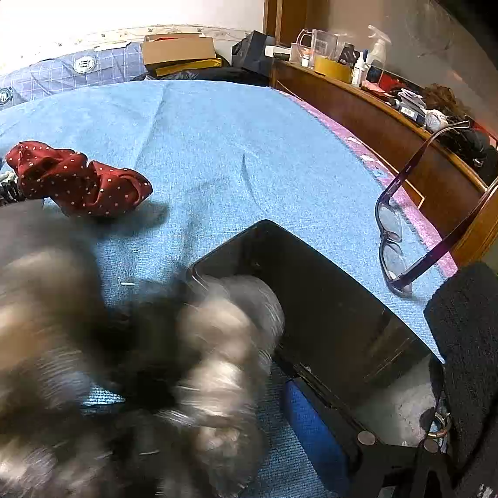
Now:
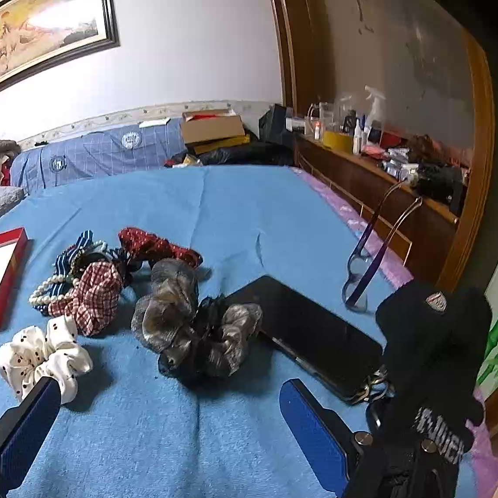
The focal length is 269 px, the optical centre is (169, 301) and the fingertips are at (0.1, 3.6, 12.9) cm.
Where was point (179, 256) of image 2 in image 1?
[105, 185]
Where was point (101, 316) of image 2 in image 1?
out of view
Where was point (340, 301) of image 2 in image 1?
[379, 273]
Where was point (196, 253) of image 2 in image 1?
[140, 177]
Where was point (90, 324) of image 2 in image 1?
out of view
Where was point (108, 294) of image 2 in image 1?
out of view
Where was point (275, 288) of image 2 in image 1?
[288, 248]
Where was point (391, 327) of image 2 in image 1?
[451, 341]
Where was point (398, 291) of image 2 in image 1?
[451, 279]
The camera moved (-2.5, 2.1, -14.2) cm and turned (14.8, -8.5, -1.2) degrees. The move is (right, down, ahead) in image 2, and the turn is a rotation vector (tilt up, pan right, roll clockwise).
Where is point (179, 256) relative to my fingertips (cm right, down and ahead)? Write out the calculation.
In image 1: (105, 185)
Lens distortion: too large to triangulate
Depth by eye ≈ 30.4 cm
Right of the camera = (x - centre x) * depth / focal length = (179 - 169) * 30.4 / 269 = 1.1 cm
Down from the camera = (y - centre y) * depth / focal length = (256 - 301) * 30.4 / 269 = -5.1 cm
Offset = (right, down, depth) - fingertips = (1.1, -5.1, 30.4) - (0.1, 3.6, 12.9) = (1.0, -8.7, 17.5) cm
Would the fingertips close on that exact spot? no
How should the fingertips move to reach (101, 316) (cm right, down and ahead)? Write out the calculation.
In image 1: out of view, so can't triangulate
Depth by eye ≈ 26.1 cm
Right of the camera = (x - centre x) * depth / focal length = (101 - 169) * 26.1 / 269 = -6.6 cm
Down from the camera = (y - centre y) * depth / focal length = (316 - 301) * 26.1 / 269 = 1.5 cm
Offset = (right, down, depth) - fingertips = (-6.6, 1.5, 26.1) - (0.1, 3.6, 12.9) = (-6.7, -2.1, 13.2) cm
Would the fingertips close on that exact spot? no
